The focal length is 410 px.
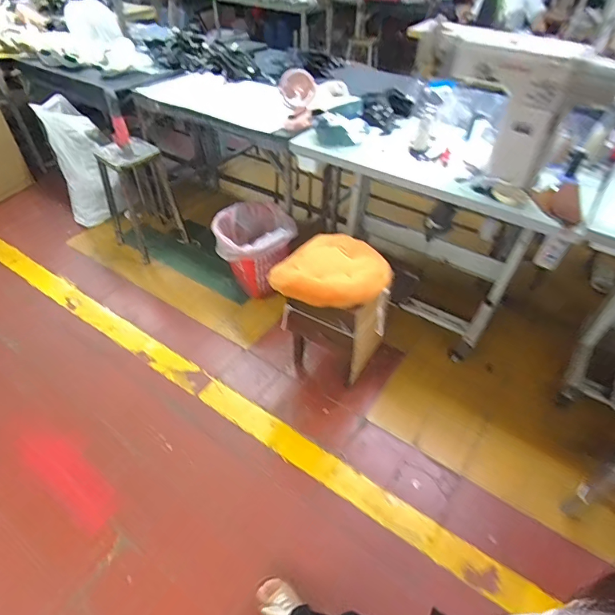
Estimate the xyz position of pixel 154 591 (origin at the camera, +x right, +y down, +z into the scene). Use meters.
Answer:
(-0.451, 0.835, 1.200)

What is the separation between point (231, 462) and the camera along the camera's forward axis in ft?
4.761

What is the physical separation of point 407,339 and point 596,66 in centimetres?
112.2

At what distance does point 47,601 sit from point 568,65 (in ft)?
6.591

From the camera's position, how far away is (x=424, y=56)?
1.328 m

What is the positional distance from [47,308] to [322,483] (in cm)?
152.0

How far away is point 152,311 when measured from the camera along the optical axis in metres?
2.120

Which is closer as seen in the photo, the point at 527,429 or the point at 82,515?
the point at 82,515

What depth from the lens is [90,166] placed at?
2181 mm

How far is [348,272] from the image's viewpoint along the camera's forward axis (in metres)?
1.397

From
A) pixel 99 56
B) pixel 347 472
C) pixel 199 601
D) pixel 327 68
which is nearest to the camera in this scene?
pixel 199 601

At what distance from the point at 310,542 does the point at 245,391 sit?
0.639 m

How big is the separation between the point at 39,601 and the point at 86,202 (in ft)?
6.088

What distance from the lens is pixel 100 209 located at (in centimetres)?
230.3

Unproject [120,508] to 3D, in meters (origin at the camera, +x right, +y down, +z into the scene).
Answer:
(-0.611, 0.656, 1.335)

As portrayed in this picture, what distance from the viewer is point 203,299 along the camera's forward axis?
196.9cm

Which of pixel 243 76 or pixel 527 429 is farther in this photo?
pixel 243 76

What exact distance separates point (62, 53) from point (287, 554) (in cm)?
261.5

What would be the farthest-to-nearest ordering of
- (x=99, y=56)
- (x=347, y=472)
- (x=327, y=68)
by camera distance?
(x=327, y=68)
(x=99, y=56)
(x=347, y=472)

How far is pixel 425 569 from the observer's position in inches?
48.54

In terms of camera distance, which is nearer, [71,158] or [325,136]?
[325,136]

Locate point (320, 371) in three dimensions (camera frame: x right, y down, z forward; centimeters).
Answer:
(5.5, 26.4, 167.5)

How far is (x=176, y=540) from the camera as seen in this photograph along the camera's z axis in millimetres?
1299
